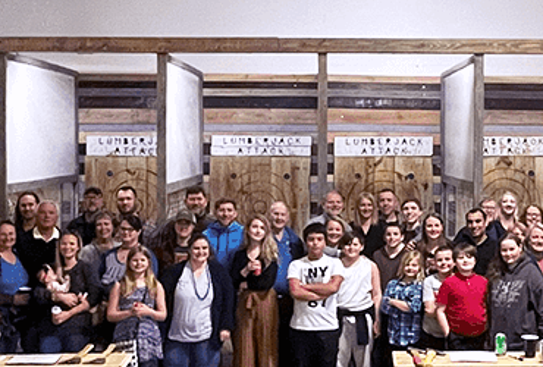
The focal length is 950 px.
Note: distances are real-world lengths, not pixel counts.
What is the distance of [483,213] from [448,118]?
2.65m

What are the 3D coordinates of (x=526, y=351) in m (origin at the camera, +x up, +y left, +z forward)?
(-0.90, -1.36, 5.00)

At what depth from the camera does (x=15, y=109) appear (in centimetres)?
767

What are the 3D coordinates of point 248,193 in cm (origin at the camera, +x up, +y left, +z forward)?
(-9, 22, 962)

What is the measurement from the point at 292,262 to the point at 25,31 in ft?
17.4

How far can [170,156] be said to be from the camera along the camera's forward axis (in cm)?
782

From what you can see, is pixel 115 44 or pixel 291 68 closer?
pixel 115 44

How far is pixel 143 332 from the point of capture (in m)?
6.40

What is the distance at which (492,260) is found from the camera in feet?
20.3

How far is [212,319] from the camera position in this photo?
21.4 feet

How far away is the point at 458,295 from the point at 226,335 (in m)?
1.63

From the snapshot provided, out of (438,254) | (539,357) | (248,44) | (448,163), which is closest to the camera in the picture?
(539,357)

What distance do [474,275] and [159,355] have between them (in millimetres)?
2159

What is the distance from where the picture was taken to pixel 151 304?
6435 millimetres

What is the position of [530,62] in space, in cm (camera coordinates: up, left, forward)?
(132, -283, 1018)

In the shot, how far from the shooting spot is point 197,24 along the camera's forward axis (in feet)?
34.8

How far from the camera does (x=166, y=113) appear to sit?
7577mm

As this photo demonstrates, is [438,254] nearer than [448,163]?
Yes

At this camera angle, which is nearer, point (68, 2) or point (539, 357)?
point (539, 357)

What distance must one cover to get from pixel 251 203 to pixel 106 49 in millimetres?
2721

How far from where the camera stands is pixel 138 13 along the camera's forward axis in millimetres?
10621

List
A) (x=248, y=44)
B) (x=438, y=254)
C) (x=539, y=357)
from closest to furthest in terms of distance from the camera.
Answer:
(x=539, y=357) → (x=438, y=254) → (x=248, y=44)

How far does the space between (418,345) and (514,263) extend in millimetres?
931
